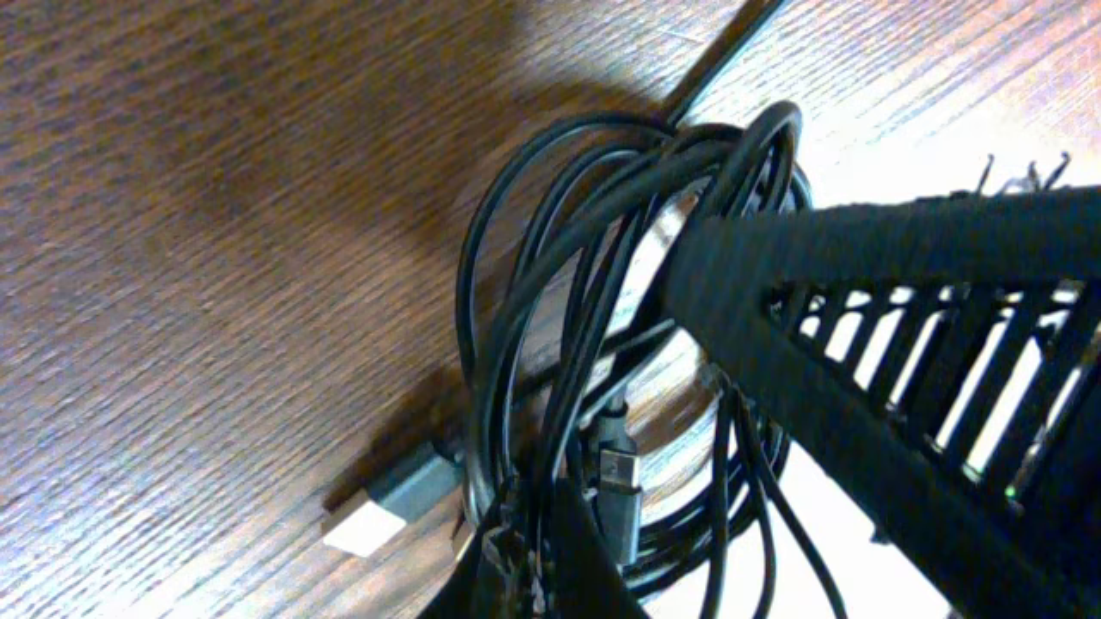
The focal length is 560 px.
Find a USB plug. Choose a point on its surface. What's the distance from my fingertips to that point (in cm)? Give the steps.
Where the fingertips would meet: pixel (546, 508), depth ≈ 9.5 cm
USB plug: pixel (387, 504), depth ≈ 11.2 cm
Forward = object depth - fingertip depth = 11.2 - 9.5 = 1.7 cm
Right of the fingertips ≈ -3.2 cm
Down from the fingertips ≈ 0.6 cm
Total distance = √(forward² + right² + down²) = √(1.7² + (-3.2)² + 0.6²) = 3.7 cm
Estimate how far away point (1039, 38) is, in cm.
18.1
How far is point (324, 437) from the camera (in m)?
0.106
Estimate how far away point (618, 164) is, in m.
0.116
